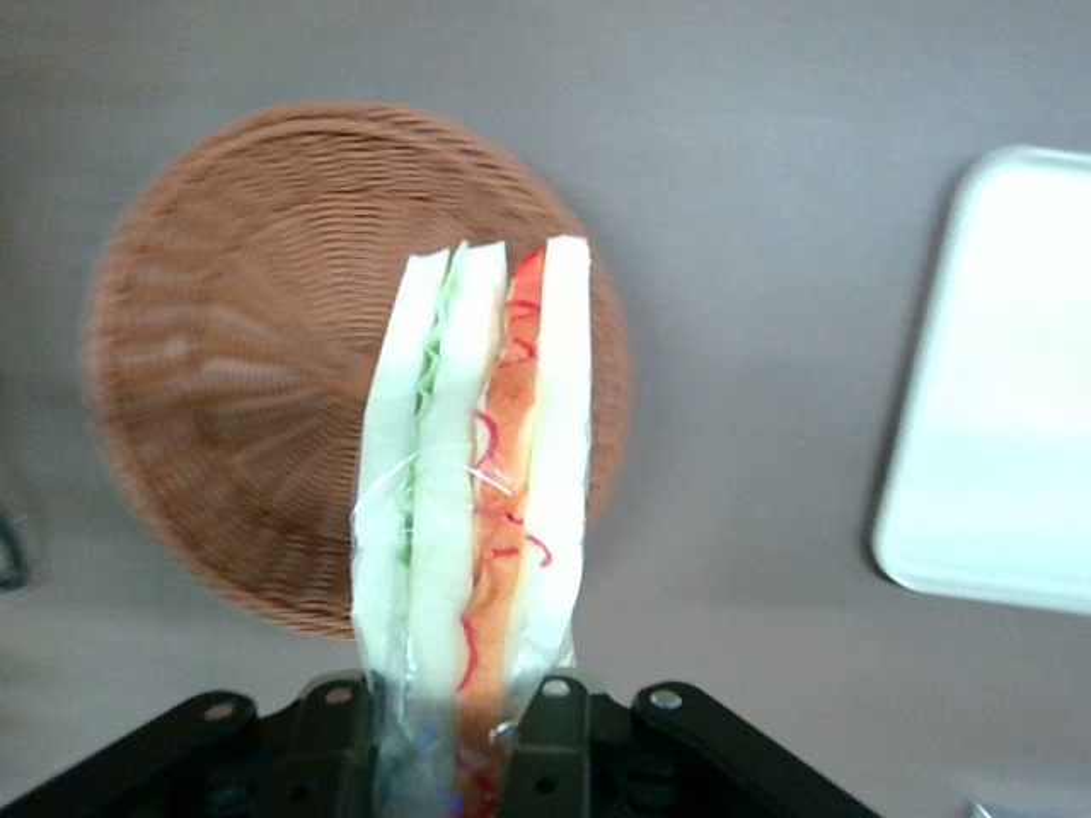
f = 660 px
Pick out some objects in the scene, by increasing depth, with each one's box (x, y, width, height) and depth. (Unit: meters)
brown wicker basket: [87, 102, 544, 535], 0.387 m
white tray: [873, 147, 218, 467], 0.410 m

